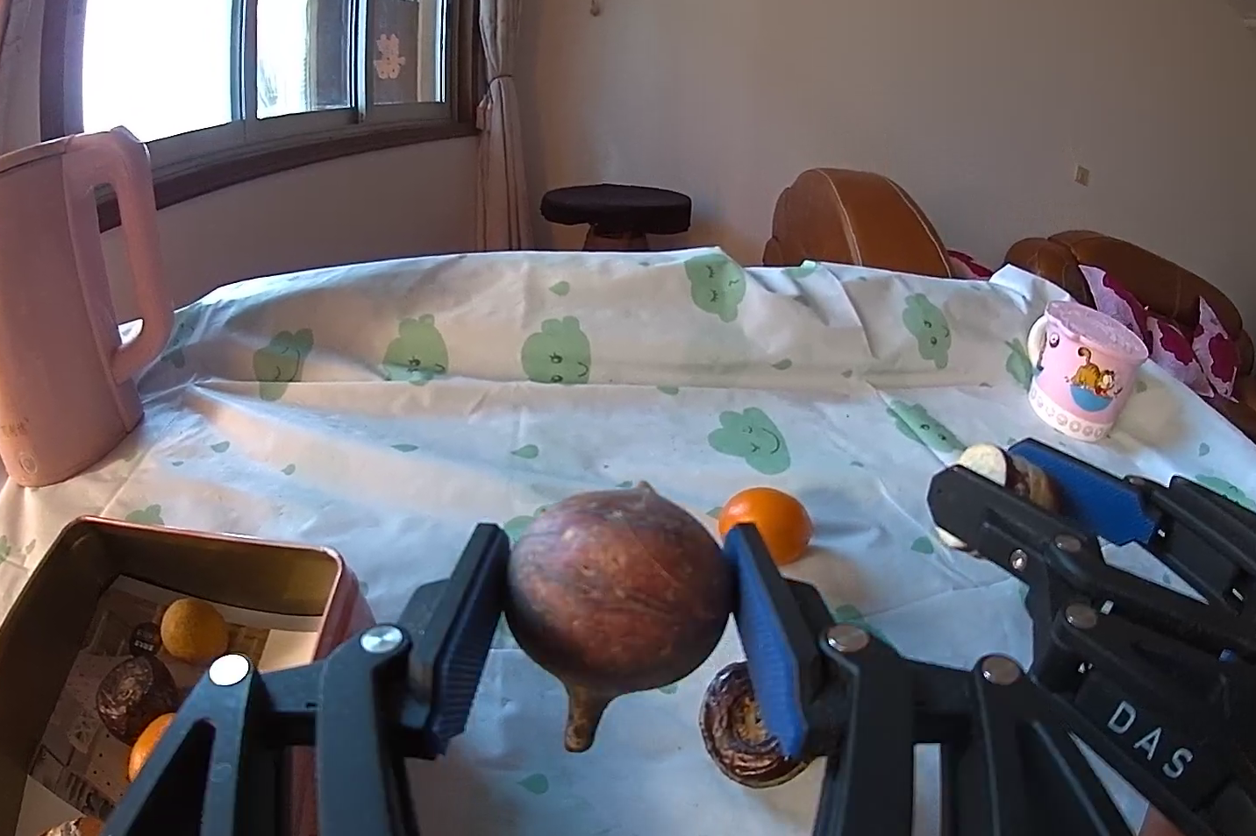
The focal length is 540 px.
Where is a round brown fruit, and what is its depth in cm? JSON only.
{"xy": [618, 585], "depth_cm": 9.1}
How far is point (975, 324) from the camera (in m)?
0.377
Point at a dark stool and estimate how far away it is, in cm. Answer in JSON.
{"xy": [623, 213], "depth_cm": 189.8}
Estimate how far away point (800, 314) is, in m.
0.354
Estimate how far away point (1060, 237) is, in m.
1.865
